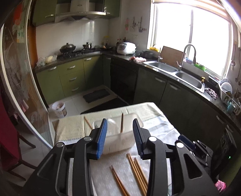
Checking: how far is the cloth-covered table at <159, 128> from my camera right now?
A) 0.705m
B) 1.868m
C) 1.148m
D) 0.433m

D

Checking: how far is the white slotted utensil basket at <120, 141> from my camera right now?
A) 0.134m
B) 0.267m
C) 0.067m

B

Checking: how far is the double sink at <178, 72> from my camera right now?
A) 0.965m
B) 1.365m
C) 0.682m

A

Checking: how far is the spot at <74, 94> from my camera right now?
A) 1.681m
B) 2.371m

A

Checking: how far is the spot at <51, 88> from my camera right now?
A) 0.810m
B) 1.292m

B

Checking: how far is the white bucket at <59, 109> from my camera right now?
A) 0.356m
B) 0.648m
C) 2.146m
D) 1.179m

D

